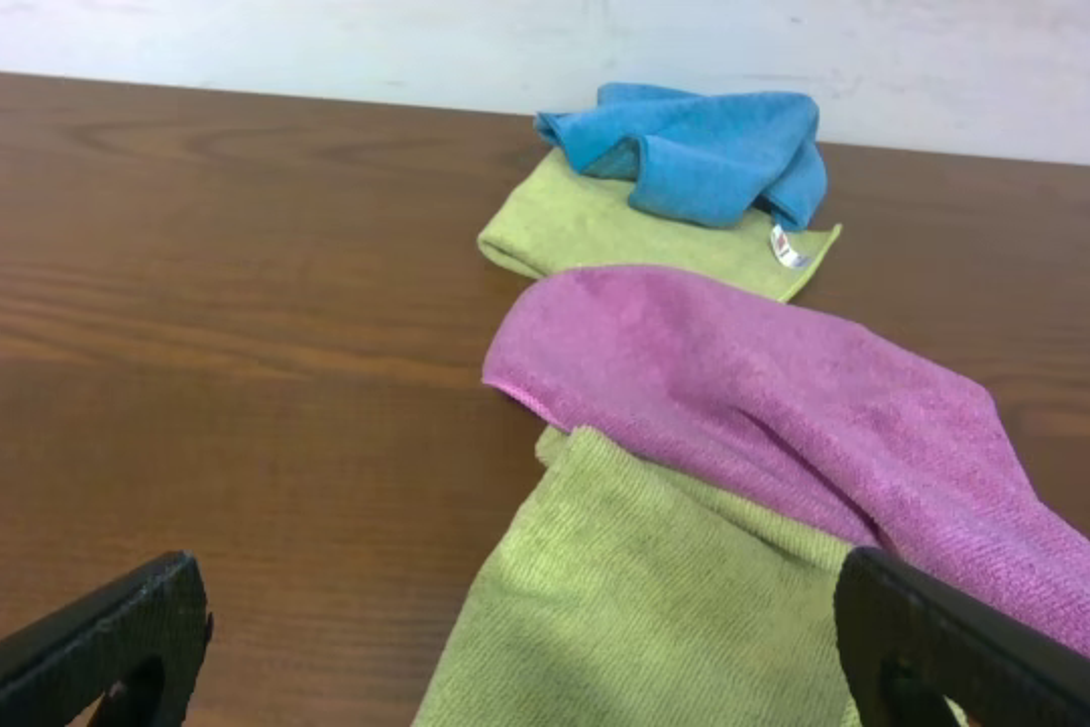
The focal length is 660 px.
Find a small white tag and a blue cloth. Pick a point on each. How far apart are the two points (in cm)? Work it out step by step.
Small white tag: pixel (780, 243), depth ~ 43.7 cm
Blue cloth: pixel (715, 152), depth ~ 44.5 cm
Difference across the image ~ 7.5 cm
Depth difference = 44.5 - 43.7 = 0.8 cm
Straight-line distance = sqrt(difference across the image**2 + depth difference**2) = sqrt(7.5**2 + 0.8**2) = 7.5 cm
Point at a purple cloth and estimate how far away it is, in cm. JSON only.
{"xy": [743, 386], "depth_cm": 26.6}
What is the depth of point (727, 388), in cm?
27.1
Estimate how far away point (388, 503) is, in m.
0.275
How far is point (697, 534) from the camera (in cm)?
23.2
